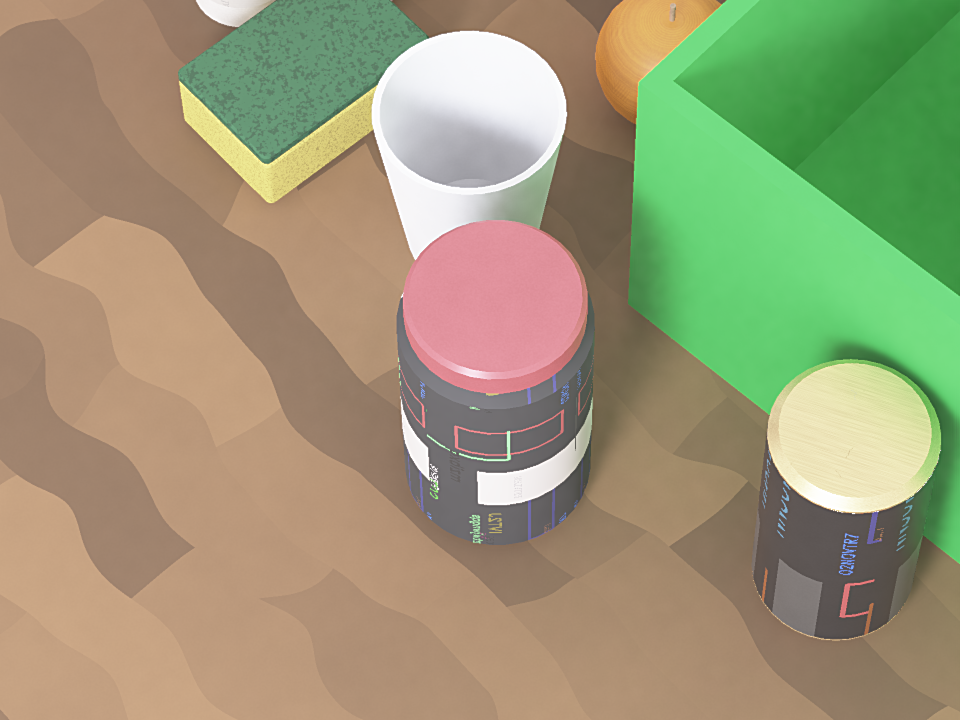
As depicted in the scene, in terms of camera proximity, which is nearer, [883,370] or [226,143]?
[883,370]

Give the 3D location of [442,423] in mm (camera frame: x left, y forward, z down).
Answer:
(15, 1438, 25)

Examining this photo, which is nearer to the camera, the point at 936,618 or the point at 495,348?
the point at 495,348

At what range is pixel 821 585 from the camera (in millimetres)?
1455

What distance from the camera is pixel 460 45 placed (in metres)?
1.54

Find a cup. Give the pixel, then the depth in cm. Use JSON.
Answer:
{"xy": [468, 133], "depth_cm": 158.1}

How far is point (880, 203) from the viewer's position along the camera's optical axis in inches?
62.91

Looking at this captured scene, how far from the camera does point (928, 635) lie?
4.925ft

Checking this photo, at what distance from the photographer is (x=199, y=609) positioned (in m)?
1.51

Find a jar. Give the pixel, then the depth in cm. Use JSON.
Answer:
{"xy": [496, 381], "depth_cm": 140.3}

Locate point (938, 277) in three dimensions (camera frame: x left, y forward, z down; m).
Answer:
(-0.195, 1.580, -0.035)

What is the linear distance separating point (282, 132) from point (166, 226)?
0.07 metres

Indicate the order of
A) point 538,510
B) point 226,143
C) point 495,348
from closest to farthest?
1. point 495,348
2. point 538,510
3. point 226,143

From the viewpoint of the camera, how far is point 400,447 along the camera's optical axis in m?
1.55

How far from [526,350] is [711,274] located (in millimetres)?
125

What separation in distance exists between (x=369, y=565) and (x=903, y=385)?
242 millimetres

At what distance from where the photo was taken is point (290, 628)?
1506 mm

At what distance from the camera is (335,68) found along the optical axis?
5.226 feet

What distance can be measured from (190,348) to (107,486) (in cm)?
7.3
